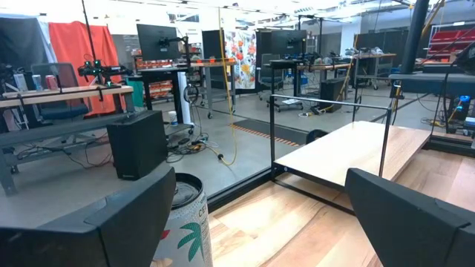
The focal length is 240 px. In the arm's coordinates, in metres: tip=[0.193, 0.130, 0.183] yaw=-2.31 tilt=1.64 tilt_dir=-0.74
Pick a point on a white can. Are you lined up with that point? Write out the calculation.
White can: at (186, 223)
Going straight down, the gripper lands: below the image
Gap right in the image ≈ -0.050 m
Gap up in the image ≈ 0.045 m
Image right, in the arm's axes = (cos(yaw), sin(yaw)) = (cos(-2.31), sin(-2.31)) = (-0.674, -0.739)
Image up, in the arm's axes = (-sin(yaw), cos(yaw)) = (0.739, -0.674)
Move = gap right * image right + gap up * image up = -0.050 * (-0.674, -0.739) + 0.045 * (0.739, -0.674) = (0.067, 0.007) m
New position = tip + move = (0.193, 0.130) + (0.067, 0.007) = (0.260, 0.137) m
Length of the move = sqrt(0.067^2 + 0.007^2) = 0.067 m
Lined up (within 0.02 m)? 0.067 >= 0.02, so no
